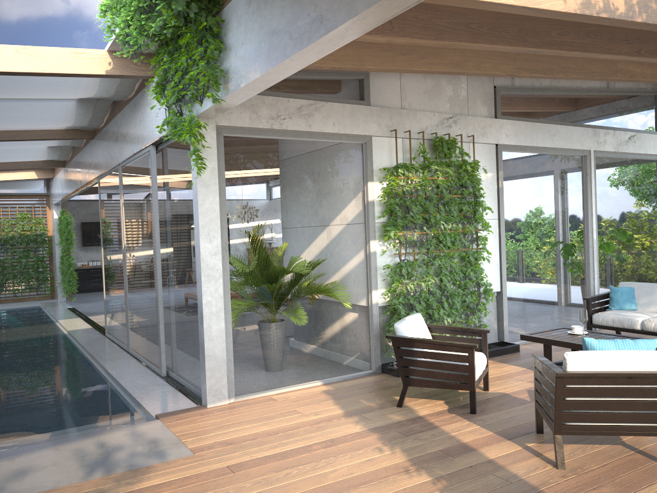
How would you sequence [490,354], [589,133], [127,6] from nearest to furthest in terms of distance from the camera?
[127,6], [490,354], [589,133]

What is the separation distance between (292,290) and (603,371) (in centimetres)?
311

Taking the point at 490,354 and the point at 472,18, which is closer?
the point at 472,18

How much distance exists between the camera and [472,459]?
3887 mm

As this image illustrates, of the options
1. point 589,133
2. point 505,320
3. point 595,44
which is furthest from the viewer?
point 589,133

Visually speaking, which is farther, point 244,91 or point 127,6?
point 127,6

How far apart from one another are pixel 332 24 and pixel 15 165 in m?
12.2

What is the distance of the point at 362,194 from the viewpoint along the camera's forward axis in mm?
6310

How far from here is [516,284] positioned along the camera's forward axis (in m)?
7.60

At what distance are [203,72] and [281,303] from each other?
239cm

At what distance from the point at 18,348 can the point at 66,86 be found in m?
4.79

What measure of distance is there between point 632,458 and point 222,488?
2.72 m

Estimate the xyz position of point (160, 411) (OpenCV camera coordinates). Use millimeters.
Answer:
(-1594, 1558, 5385)

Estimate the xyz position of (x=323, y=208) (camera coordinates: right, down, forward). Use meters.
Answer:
(-0.06, -0.40, 6.05)

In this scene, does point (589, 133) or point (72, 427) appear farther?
point (589, 133)

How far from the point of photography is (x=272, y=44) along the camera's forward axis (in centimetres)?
381

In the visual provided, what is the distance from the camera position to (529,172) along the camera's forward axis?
25.4ft

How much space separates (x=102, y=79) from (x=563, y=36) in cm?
521

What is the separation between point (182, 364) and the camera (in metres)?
6.28

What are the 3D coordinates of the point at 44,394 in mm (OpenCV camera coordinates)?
(-3183, 1658, 6380)

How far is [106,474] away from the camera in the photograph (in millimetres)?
3904

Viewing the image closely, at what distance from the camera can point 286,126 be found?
227 inches

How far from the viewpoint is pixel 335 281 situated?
20.1 feet
